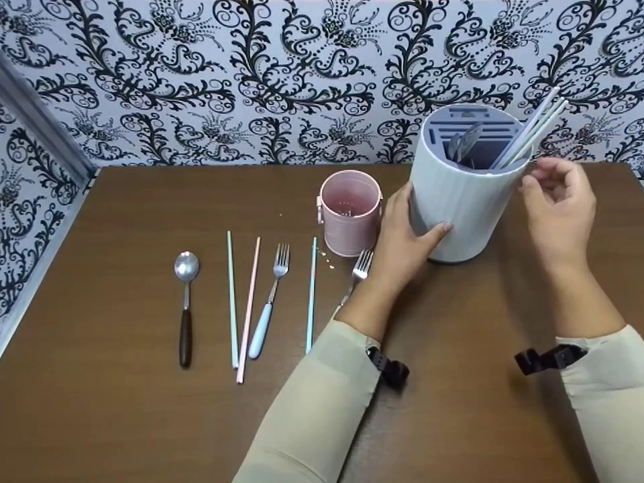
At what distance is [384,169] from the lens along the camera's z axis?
72.0cm

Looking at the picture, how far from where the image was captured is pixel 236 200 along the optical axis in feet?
2.291

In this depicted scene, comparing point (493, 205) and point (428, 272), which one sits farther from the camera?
point (428, 272)

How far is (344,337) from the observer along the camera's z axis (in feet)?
1.385

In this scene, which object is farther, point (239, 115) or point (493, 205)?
point (239, 115)

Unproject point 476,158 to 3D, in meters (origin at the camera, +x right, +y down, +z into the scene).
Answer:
(0.214, -0.115, 0.466)

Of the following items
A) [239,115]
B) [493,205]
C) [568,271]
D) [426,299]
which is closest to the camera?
[568,271]

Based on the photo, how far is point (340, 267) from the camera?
59.5 centimetres

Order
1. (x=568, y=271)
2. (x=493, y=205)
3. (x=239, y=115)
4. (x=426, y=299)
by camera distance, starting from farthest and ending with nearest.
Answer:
(x=239, y=115), (x=426, y=299), (x=493, y=205), (x=568, y=271)

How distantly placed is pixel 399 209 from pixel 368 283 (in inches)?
4.51

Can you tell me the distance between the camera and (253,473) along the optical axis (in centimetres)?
37.2

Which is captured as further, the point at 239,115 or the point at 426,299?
the point at 239,115

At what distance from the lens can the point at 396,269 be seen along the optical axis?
17.85 inches

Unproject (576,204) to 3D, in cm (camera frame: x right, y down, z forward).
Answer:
(28.5, -4.2, 36.7)

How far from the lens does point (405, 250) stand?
0.460 meters

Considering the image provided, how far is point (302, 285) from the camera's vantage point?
0.573m

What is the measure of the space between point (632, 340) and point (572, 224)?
0.135 metres

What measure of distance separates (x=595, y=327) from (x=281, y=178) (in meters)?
0.579

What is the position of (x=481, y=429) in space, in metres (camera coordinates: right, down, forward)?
(0.205, 0.241, 0.434)

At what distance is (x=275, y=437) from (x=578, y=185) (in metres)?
0.436

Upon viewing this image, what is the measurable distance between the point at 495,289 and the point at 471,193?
20.1 cm

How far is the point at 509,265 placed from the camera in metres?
0.564

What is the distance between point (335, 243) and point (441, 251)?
0.172 m
